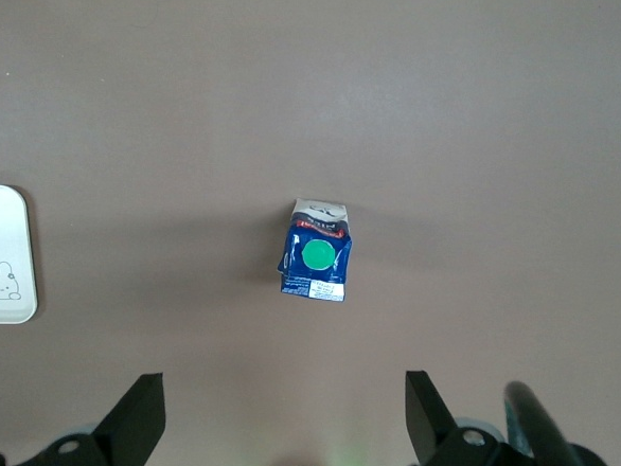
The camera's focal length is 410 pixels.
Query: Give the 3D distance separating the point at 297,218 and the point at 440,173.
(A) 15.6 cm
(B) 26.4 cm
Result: (B)
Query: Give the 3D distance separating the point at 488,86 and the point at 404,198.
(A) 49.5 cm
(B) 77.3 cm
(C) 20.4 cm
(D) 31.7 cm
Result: (C)
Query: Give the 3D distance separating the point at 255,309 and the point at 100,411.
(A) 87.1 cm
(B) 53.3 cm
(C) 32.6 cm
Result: (C)
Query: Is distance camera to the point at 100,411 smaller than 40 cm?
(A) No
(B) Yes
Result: (A)
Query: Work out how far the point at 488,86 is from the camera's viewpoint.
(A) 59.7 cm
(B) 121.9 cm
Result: (A)
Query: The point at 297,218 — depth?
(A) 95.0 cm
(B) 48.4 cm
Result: (B)
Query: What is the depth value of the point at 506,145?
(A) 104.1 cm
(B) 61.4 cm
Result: (B)
